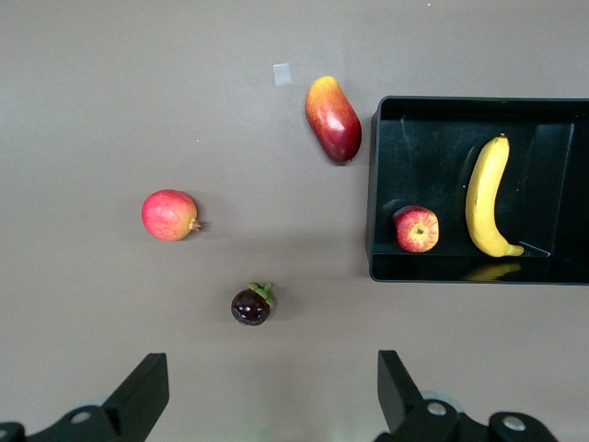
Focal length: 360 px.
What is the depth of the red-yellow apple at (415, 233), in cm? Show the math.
True span ~ 6.6 cm
Opposite edges: (415, 205), (415, 251)
Span in the image = 251 - 205 = 46 px
Depth = focal length * true span / span in the image = 360 * 6.6 / 46 = 51.7 cm
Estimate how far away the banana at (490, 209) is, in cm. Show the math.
True span ~ 16.5 cm
Opposite edges: (483, 148), (497, 256)
Span in the image = sqrt((497 - 483)**2 + (256 - 148)**2) = 109 px
Depth = focal length * true span / span in the image = 360 * 16.5 / 109 = 54.5 cm
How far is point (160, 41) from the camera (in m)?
0.52
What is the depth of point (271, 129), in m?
0.54
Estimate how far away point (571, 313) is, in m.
0.59
